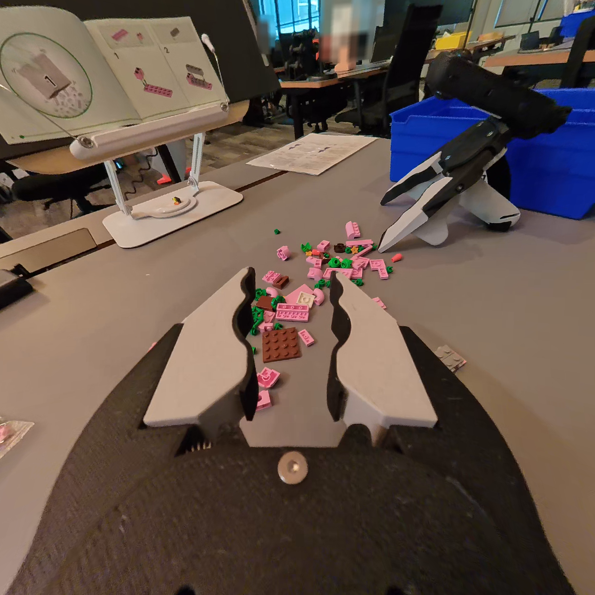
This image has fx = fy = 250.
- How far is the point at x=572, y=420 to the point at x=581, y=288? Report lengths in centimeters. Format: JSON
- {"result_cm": 15}
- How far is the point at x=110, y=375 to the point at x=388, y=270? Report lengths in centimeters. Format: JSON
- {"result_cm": 29}
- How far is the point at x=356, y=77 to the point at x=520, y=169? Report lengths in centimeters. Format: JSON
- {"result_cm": 213}
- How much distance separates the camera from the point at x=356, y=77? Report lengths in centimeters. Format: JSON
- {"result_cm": 185}
